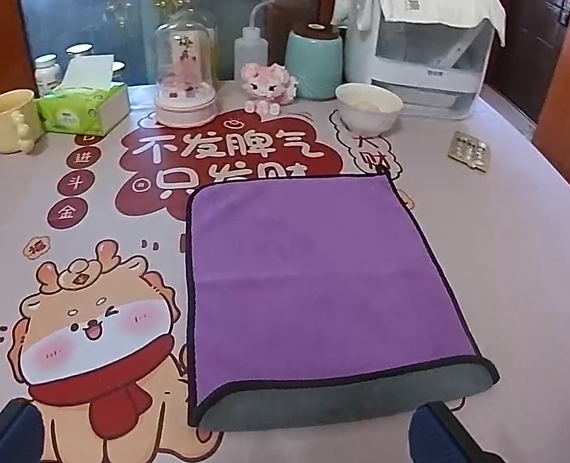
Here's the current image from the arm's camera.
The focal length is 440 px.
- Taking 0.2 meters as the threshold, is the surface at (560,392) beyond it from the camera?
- Yes.
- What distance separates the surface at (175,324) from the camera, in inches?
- Around 16.1 inches.
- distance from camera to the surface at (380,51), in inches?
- Looks like 27.5 inches.
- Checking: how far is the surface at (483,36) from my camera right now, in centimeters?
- Around 68.9 centimeters.
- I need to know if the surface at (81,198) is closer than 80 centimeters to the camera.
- Yes.
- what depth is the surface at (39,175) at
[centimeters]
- Close to 57.5 centimeters.
